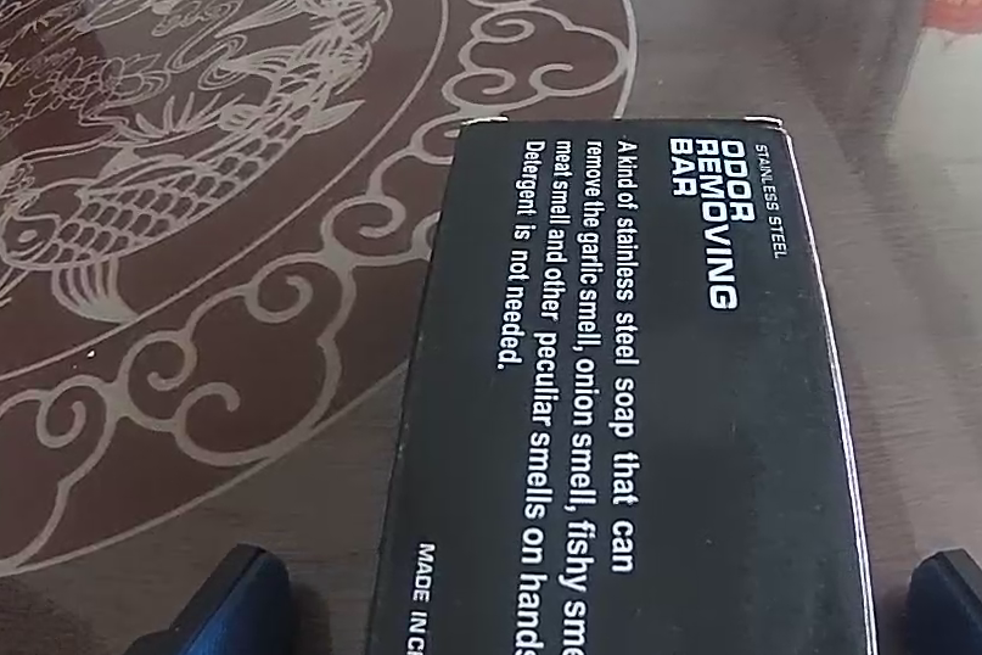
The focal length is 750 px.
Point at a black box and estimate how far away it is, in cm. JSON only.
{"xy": [624, 547], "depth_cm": 8.2}
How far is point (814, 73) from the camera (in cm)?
19.2
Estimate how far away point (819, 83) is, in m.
0.190
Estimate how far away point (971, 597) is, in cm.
9.1
